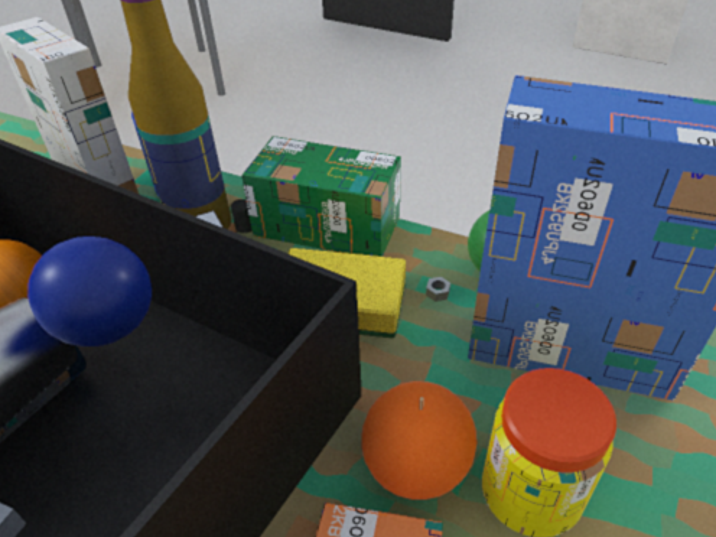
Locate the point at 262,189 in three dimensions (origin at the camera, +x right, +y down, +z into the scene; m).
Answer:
(-0.085, -0.070, 0.560)

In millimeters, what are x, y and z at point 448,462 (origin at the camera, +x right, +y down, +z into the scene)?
(54, 116, 358)

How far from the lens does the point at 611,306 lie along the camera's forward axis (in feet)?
1.323

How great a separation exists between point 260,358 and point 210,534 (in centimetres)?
17.6

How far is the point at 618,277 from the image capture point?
0.386 m

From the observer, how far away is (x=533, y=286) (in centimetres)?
41.2

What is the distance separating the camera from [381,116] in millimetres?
2071

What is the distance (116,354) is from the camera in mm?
496

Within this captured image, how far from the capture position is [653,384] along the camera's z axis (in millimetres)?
440

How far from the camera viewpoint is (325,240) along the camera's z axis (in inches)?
22.72

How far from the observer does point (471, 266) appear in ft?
1.848

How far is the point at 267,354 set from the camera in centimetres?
48.8

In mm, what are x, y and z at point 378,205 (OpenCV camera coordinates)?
(19, -54, 530)

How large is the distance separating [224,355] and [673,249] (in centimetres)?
33.4
